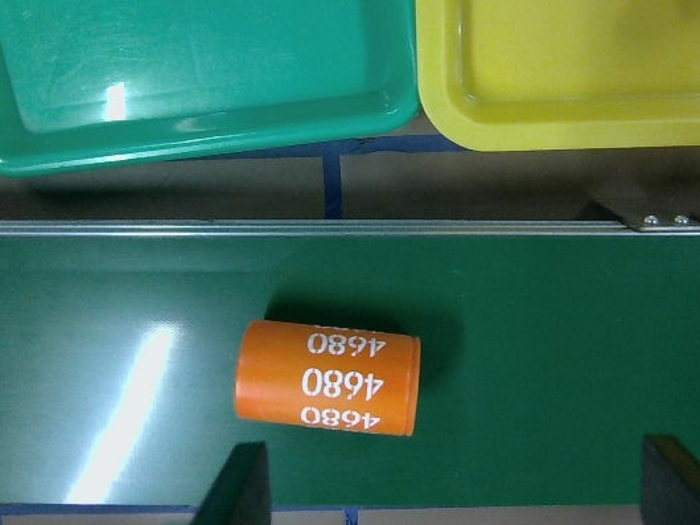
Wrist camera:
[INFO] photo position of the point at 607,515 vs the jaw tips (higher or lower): Lower.
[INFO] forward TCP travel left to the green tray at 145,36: 188 millimetres.
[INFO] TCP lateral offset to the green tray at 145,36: 153 millimetres left.
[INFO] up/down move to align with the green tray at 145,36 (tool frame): 143 millimetres up.
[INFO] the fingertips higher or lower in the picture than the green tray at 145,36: Lower.
